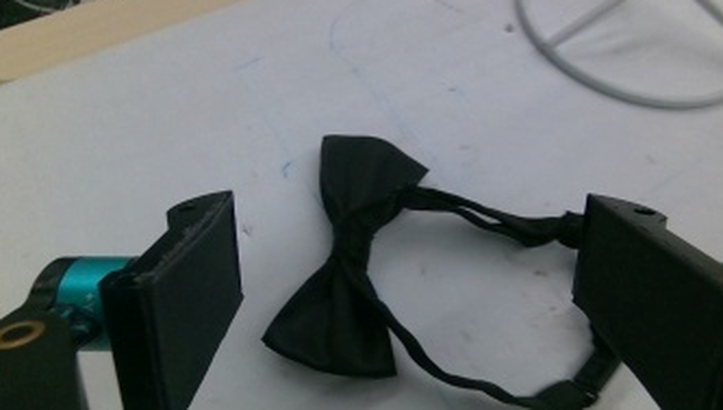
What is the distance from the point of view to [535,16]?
0.874 ft

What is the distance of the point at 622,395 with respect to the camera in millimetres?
169

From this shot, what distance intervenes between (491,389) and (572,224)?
0.236 ft

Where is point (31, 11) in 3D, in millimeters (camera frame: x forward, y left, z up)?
(1138, 811, 475)

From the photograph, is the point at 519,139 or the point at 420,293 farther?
the point at 519,139

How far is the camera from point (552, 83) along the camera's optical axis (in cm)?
24.1

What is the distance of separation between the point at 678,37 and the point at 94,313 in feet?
1.014

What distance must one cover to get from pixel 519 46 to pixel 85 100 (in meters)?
0.225

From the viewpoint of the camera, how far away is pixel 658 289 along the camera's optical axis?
3.09 inches

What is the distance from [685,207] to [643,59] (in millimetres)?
91

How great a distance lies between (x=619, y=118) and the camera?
231mm

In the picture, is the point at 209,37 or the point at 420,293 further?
the point at 209,37

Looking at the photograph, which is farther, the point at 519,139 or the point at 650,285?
the point at 519,139

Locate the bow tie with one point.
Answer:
(357, 263)

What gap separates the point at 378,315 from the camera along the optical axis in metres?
0.169

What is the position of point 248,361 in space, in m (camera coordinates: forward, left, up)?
(0.172, 0.041, -0.057)

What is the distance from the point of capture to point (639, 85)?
24.3 cm

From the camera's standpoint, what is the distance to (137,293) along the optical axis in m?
0.066
